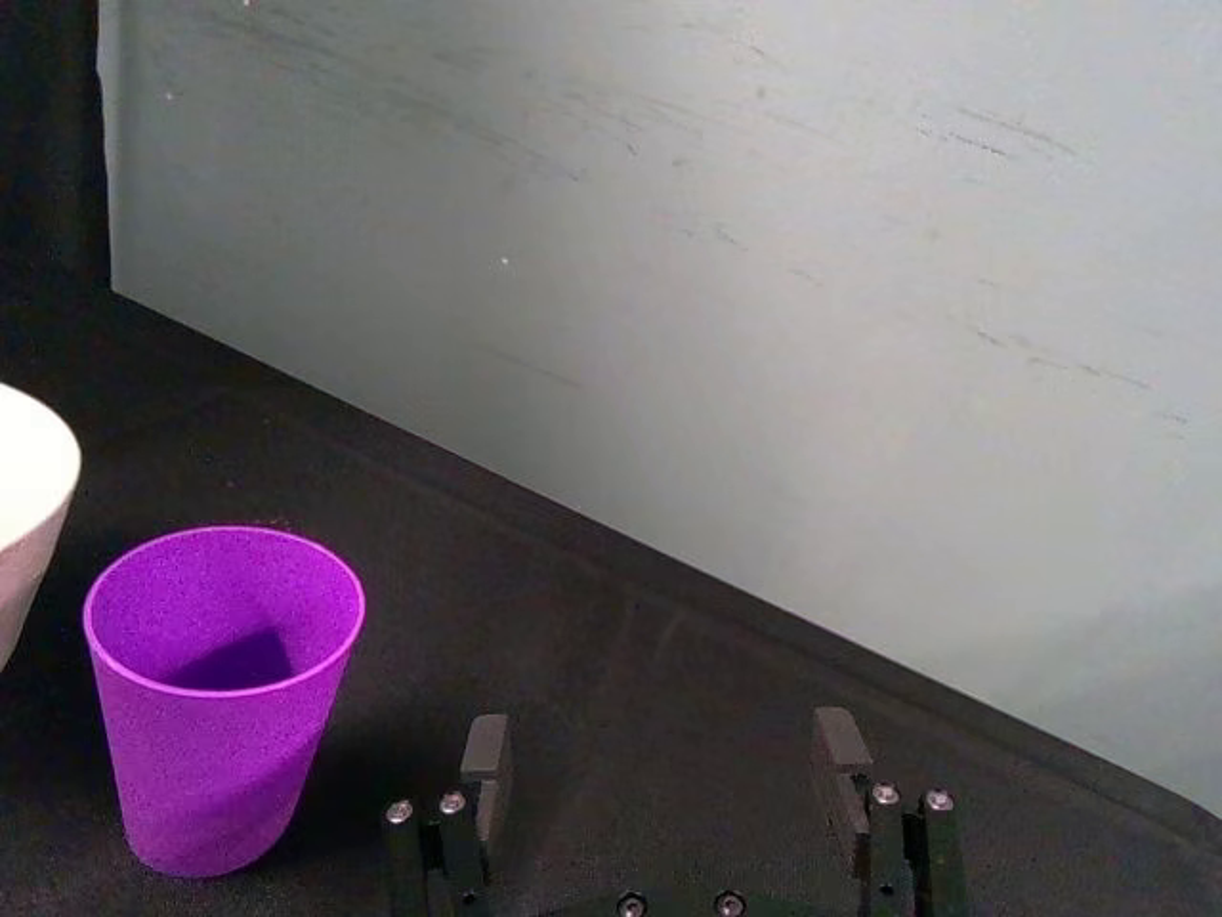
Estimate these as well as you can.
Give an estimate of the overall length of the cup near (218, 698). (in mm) 98 millimeters
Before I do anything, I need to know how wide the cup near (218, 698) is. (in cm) 6 centimeters
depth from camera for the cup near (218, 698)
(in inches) 6 inches
